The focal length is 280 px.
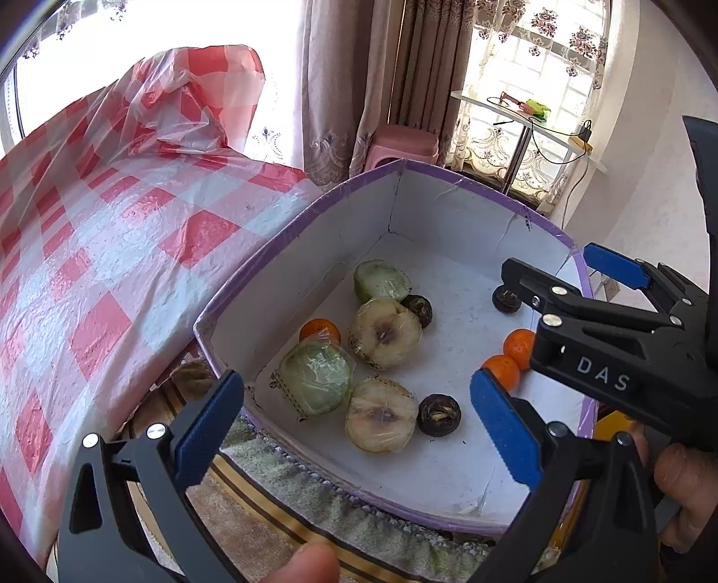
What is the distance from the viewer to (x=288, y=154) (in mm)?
1048

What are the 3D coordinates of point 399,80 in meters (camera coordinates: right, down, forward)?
(0.215, -1.110, 1.102)

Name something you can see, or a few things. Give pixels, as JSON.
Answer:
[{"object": "checked cloth", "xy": [89, 224]}]

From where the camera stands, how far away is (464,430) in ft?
0.726

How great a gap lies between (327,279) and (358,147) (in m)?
0.917

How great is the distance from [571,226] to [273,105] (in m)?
1.400

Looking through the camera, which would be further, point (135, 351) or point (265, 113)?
point (265, 113)

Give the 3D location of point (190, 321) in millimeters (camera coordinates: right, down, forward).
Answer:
(-103, 16, 149)

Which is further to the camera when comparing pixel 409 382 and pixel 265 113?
pixel 265 113

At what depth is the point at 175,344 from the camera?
140 mm

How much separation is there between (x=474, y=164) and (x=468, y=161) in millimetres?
48

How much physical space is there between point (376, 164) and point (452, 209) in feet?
2.795

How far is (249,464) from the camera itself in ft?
0.377

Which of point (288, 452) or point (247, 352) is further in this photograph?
point (247, 352)

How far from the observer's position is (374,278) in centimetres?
28.3

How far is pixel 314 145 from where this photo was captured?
991mm

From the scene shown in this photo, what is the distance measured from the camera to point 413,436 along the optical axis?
0.216 m

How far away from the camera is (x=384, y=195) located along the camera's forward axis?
0.316 metres
